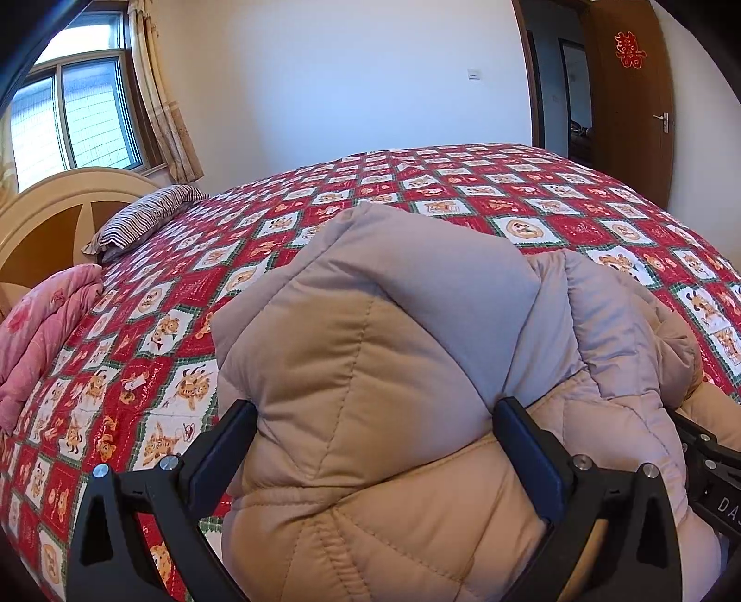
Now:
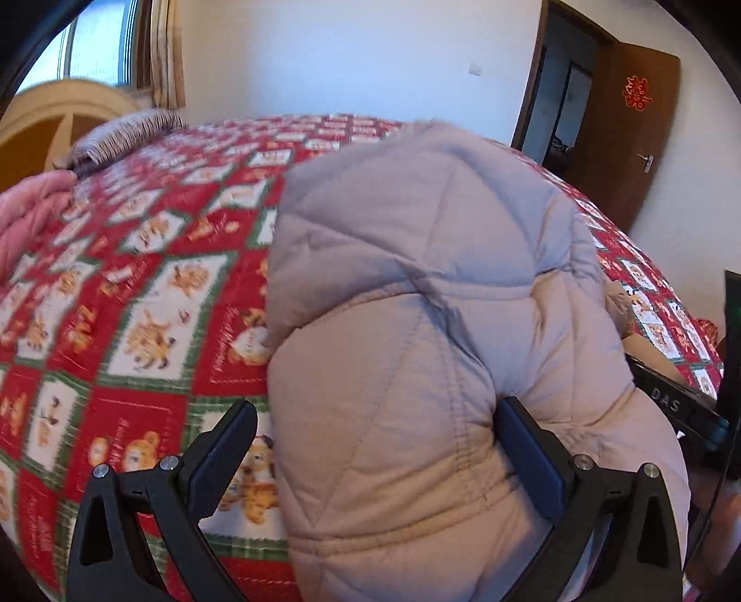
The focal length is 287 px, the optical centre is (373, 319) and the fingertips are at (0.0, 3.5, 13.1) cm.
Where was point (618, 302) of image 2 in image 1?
[681, 350]
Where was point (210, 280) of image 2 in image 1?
[210, 390]
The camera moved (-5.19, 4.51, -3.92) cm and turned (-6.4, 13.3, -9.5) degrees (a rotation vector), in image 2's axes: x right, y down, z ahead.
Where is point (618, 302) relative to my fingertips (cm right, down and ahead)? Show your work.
In image 1: (681, 350)
Lens distortion: too large to triangulate
Depth ≈ 15.4 cm
Right of the camera ≈ 18.3 cm
Down from the camera ≈ -1.3 cm
From the fingertips = (right, down, depth) - fingertips = (18.3, -1.3, 15.4) - (0.0, 3.5, 13.1) = (18.3, -4.8, 2.3) cm
Would closing now pinch that exact spot? no
